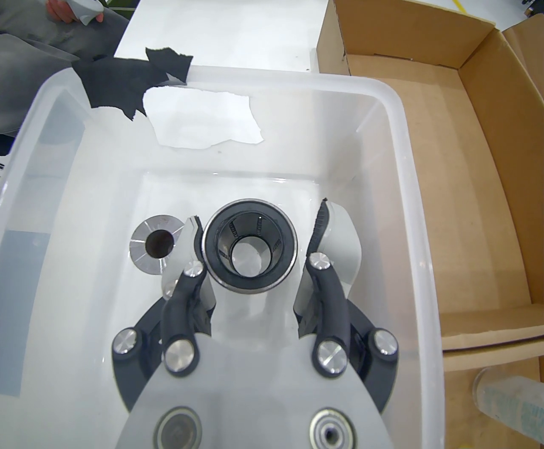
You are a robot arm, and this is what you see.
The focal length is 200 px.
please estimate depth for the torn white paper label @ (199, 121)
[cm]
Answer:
13.7 cm.
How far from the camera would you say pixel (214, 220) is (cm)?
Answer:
11.1 cm.
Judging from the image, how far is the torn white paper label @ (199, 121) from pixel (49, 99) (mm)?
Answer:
83 mm.
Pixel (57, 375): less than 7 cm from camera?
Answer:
No.
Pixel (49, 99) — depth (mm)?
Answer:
103 mm.
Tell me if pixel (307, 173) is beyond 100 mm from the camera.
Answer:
Yes.
